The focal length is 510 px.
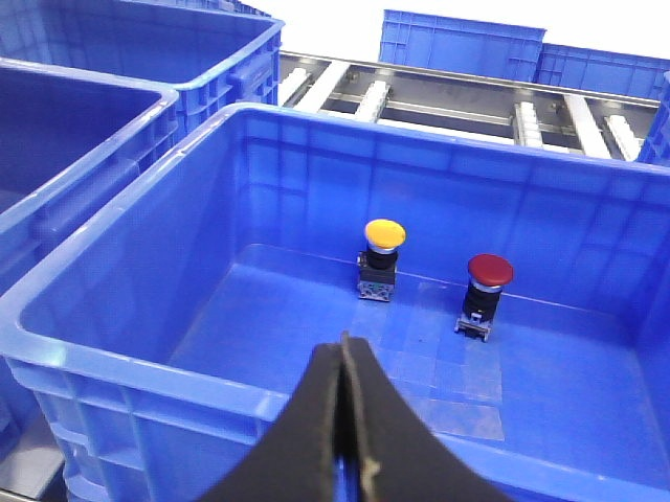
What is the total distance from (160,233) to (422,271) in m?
0.260

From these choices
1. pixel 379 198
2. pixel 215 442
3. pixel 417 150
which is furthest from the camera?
pixel 379 198

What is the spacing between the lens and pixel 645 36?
3.955 ft

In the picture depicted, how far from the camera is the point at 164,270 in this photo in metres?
0.381

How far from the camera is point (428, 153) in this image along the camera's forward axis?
0.443 meters

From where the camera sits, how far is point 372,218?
1.619 feet

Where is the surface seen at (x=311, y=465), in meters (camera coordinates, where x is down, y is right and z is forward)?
(0.030, -0.004, 0.069)

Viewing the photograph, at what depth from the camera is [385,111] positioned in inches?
40.53

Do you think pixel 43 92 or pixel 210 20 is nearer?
pixel 43 92

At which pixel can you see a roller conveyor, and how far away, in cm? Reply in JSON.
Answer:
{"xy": [440, 99], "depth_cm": 100.4}

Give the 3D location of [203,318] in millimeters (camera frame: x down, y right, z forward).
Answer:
(69, -120, 456)

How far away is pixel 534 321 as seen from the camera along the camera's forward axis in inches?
18.85

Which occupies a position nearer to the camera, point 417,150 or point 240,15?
point 417,150

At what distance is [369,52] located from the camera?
119.9 cm

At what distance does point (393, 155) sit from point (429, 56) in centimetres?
79.0

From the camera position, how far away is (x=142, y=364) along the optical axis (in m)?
0.230

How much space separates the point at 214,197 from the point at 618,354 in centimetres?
37.8

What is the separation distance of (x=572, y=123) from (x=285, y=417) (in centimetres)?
95.2
